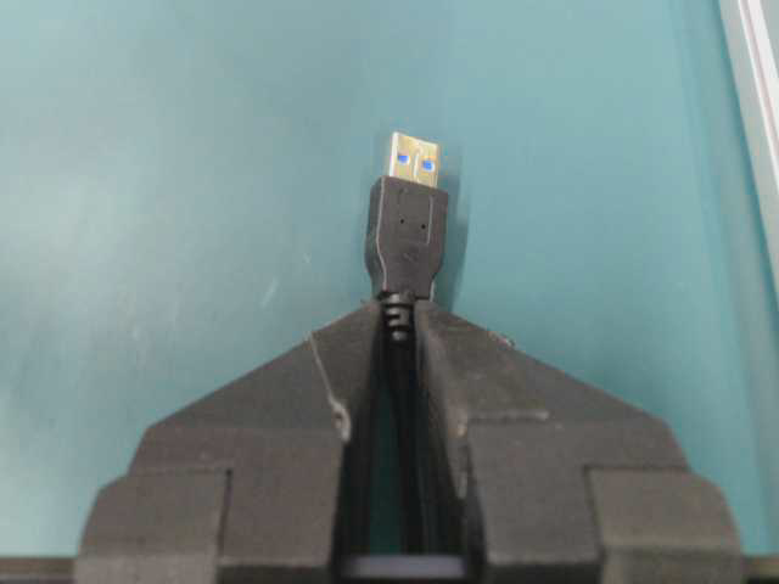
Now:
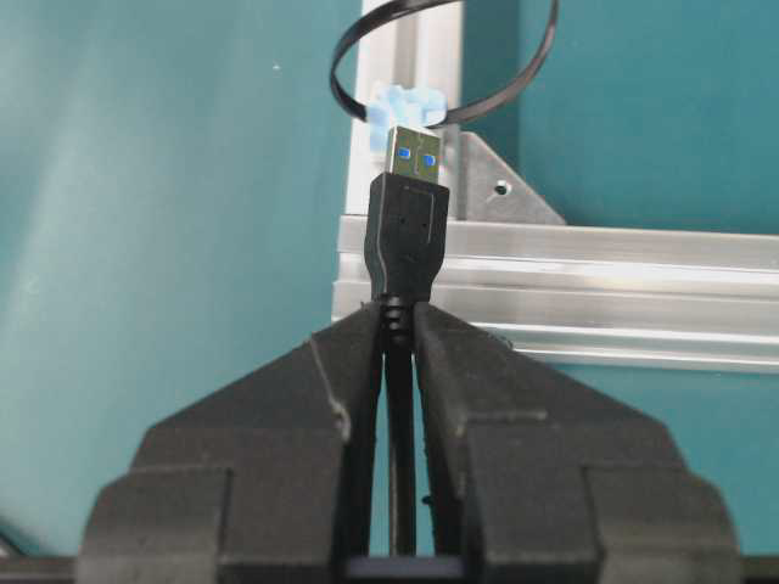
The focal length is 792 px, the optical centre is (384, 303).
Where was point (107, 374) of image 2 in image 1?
out of view
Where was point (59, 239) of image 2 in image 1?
out of view
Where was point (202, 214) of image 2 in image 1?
out of view
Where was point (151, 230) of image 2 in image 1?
out of view
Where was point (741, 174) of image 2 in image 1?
out of view
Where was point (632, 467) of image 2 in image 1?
on the gripper
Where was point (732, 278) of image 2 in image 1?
out of view
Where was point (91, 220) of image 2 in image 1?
out of view
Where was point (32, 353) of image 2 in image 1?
out of view
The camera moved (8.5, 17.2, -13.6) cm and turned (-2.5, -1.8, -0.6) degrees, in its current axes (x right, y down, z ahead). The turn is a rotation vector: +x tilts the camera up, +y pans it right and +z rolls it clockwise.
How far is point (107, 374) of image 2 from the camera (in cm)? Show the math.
Match in image 1: out of view, so can't triangulate
Depth ≈ 22.1 cm
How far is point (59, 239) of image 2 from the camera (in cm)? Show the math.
Match in image 1: out of view, so can't triangulate
Depth ≈ 23.6 cm
